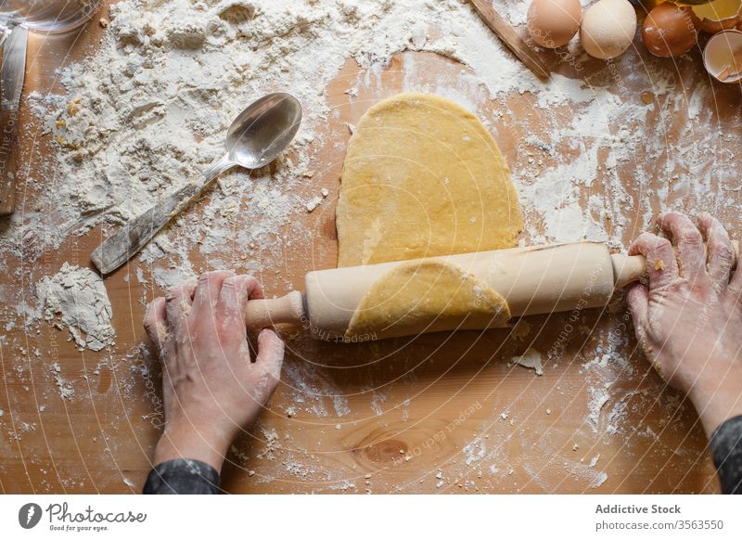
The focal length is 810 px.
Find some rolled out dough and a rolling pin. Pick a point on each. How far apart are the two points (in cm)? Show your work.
Rolled out dough: pixel (424, 214), depth ≈ 65.7 cm
Rolling pin: pixel (493, 268), depth ≈ 62.1 cm
Gap across the image ≈ 6.7 cm
Depth gap = 65.7 - 62.1 = 3.6 cm
Total distance = √(gap across the image² + depth gap²) = √(6.7² + 3.6²) = 7.6 cm
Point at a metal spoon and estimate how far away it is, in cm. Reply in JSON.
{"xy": [240, 152], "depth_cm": 66.4}
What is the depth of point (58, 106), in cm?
68.0
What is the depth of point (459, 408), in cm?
66.1
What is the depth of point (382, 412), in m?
0.661
